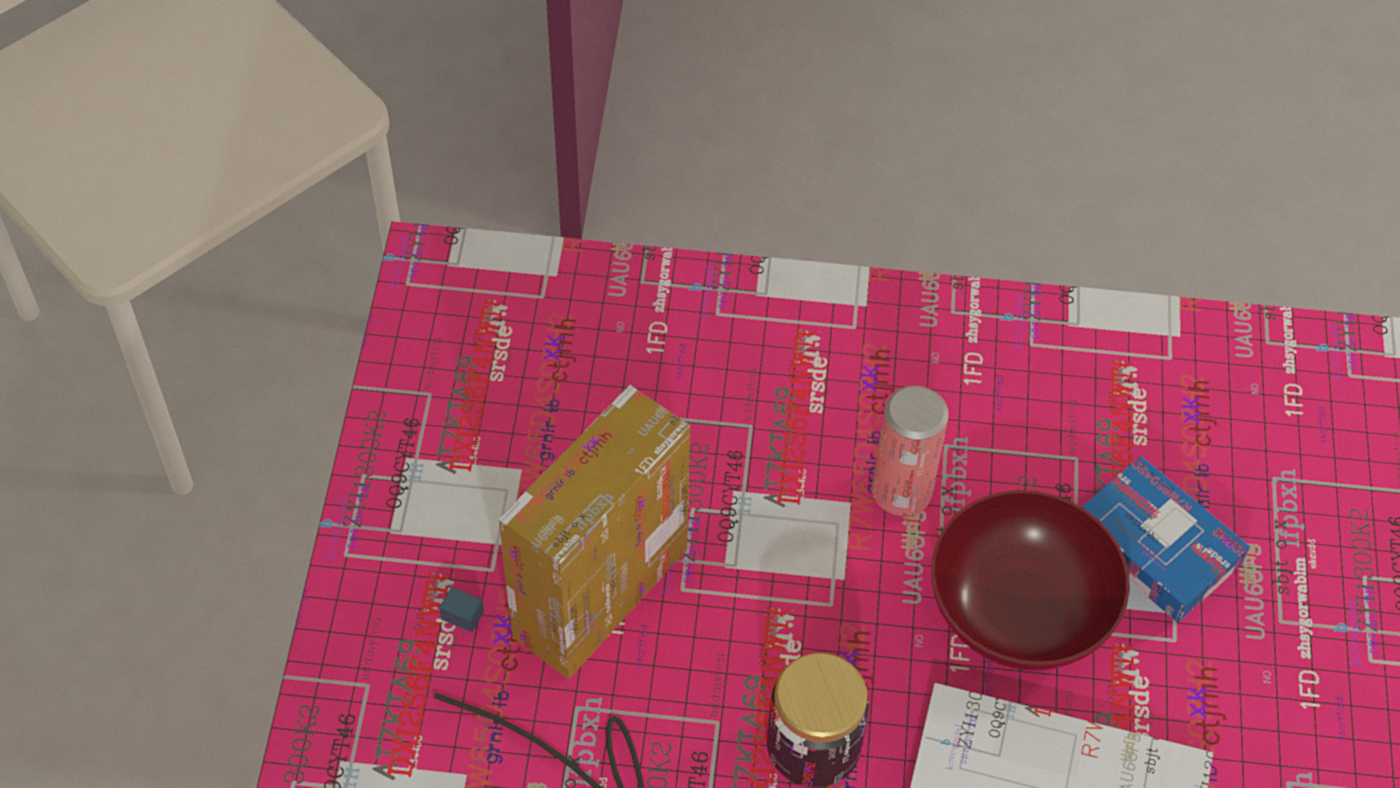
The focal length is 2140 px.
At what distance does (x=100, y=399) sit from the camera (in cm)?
295.5

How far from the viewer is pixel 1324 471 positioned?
6.274ft

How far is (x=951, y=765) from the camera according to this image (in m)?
1.726

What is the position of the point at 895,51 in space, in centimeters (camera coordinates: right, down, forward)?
(30.4, -53.3, 333.5)

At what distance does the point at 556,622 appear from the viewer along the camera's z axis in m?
1.713

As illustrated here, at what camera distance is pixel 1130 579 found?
72.54 inches

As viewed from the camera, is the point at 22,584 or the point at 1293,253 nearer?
the point at 22,584

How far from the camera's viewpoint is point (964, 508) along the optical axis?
1819 mm

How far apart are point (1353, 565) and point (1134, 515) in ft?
0.650

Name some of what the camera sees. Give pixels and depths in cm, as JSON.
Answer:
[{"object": "bowl", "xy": [1029, 579], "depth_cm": 184.2}]

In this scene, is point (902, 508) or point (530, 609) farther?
point (902, 508)

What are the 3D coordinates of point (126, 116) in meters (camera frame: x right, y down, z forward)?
(-0.705, -0.341, 2.636)

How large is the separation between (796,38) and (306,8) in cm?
77.0

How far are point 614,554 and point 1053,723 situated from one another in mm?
385

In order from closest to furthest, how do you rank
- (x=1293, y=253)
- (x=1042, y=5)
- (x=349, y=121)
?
(x=349, y=121)
(x=1293, y=253)
(x=1042, y=5)

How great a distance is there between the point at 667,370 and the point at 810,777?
1.399ft

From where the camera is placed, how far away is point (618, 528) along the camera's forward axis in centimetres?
168.5

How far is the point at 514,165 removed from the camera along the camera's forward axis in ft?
10.486
